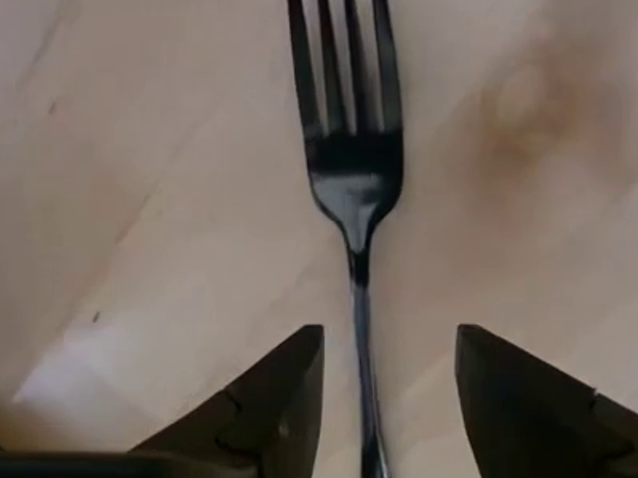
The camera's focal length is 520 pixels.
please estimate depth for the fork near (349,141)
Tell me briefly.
That's 133 mm.
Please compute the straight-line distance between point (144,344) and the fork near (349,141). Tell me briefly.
Around 87 mm.
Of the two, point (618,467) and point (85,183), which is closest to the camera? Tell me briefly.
Point (618,467).
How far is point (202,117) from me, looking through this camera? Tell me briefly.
Estimated at 139 mm.
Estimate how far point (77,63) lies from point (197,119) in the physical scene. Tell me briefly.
I'd say 35 mm.
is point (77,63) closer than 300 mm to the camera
yes
